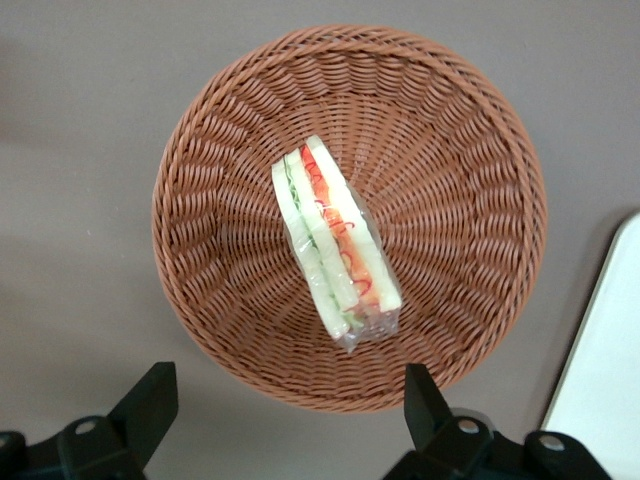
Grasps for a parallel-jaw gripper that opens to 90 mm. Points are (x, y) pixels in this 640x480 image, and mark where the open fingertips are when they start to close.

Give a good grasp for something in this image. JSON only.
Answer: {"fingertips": [[297, 297], [396, 236]]}

